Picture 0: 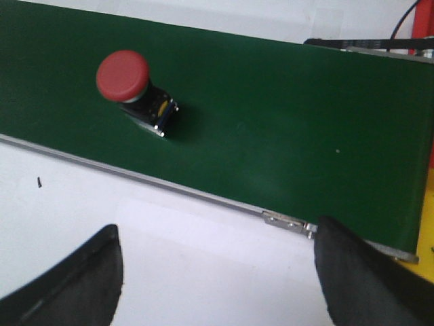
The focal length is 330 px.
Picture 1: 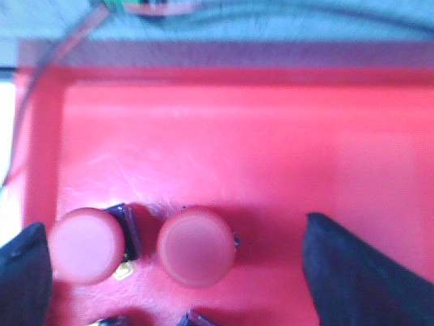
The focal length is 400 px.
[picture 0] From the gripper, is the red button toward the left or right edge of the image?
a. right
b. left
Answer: b.
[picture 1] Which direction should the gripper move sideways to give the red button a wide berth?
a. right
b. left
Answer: a.
